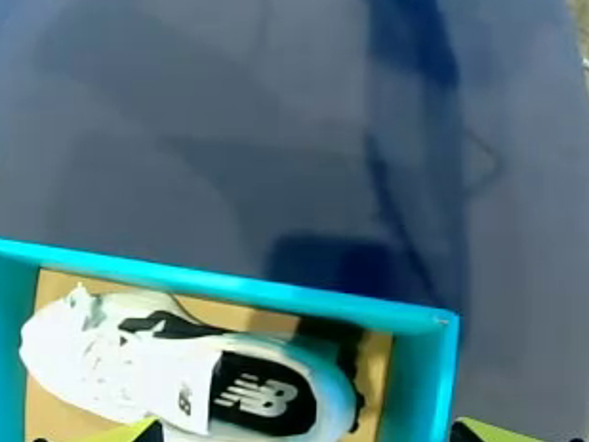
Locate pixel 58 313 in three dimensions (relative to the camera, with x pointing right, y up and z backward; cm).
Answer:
(-19.0, -6.8, -27.7)

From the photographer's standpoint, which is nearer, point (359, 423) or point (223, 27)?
point (359, 423)

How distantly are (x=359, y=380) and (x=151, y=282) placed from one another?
0.192 metres

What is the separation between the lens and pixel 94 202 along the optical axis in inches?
14.95

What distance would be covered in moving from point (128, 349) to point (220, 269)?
121 mm

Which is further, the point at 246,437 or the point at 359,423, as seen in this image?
the point at 359,423

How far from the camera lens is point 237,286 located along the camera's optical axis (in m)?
0.212

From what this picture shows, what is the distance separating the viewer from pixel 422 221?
361 mm

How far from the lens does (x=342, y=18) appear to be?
42.9cm

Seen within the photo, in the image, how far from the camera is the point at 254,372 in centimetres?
29.0

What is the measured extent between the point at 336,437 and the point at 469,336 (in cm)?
18.0

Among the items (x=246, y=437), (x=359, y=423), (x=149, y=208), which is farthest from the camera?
(x=149, y=208)

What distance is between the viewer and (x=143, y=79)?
0.417m

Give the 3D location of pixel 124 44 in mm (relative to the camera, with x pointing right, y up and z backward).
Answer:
(-208, 223, -434)

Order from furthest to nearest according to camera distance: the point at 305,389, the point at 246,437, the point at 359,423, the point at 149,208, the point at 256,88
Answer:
the point at 256,88, the point at 149,208, the point at 359,423, the point at 305,389, the point at 246,437

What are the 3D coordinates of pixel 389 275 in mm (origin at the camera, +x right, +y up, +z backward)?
(85, -47, -349)

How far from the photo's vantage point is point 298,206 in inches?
14.51

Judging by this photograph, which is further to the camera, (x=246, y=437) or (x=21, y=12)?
(x=21, y=12)

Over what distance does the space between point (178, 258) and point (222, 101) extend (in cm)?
16.6

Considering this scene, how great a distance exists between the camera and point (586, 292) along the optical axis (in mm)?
336

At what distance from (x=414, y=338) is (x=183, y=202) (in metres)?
0.240

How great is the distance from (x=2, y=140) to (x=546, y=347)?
66.7cm

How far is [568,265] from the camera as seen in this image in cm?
34.4
